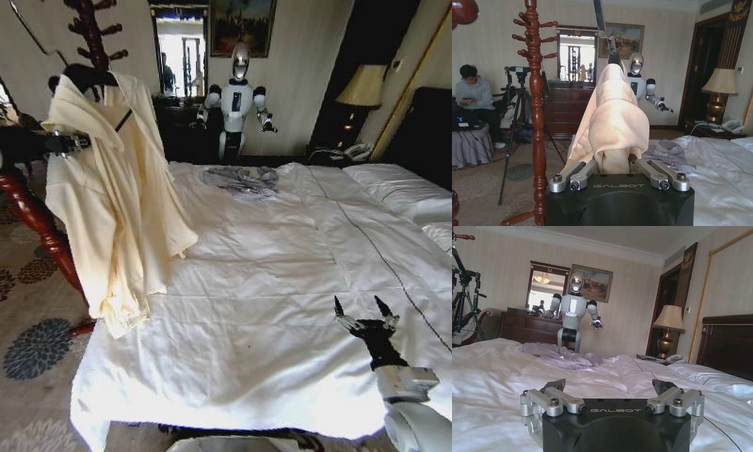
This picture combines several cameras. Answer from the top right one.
For this image, determine the depth of the spot at pixel (562, 82). A rough figure will do. -> 3.0 meters
I need to know which is nearer the camera, the spot at pixel (486, 14) or the spot at pixel (695, 72). -> the spot at pixel (486, 14)
Depth of the spot at pixel (686, 8) from the viewer? A rough figure will do. -> 3.3 meters
How far away from the viewer does the spot at pixel (455, 80) sit? A rough figure will do. -> 3.1 meters
What's the distance from my viewpoint to the spot at pixel (662, 80)? A rough figure will do. -> 3.7 meters
Depth reading at the spot at pixel (715, 82)? A rough figure will do. -> 2.4 meters
